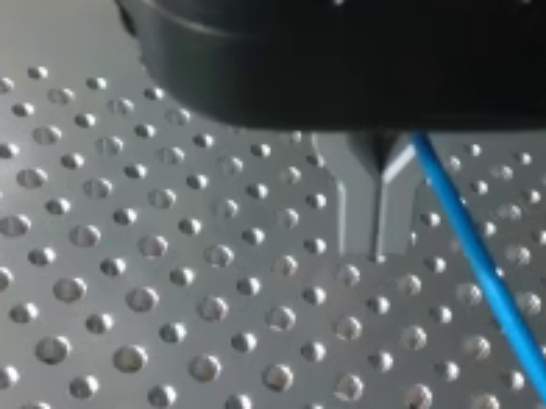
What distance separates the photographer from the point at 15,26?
0.315 metres

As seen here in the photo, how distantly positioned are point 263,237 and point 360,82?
17.8 centimetres

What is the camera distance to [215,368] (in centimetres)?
23.3

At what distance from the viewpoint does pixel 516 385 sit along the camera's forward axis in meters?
0.248

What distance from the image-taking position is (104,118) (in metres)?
0.291

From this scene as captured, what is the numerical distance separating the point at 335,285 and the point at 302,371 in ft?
0.109

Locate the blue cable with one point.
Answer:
(508, 321)

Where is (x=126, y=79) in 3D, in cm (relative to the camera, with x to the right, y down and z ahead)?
(-5.2, -4.5, 30.6)

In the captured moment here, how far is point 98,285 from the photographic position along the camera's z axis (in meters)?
0.244

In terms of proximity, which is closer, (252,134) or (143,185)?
(143,185)

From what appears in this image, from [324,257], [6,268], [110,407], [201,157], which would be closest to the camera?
[110,407]

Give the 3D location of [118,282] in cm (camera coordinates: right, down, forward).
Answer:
(-4.4, 2.2, 24.6)

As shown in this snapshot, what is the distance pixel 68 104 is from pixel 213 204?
0.209 feet

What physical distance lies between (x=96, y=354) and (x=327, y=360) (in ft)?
0.209

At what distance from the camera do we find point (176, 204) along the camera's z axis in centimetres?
27.0

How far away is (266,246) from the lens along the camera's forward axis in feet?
0.868

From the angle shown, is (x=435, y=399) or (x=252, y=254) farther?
(x=252, y=254)

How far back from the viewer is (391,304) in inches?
10.14
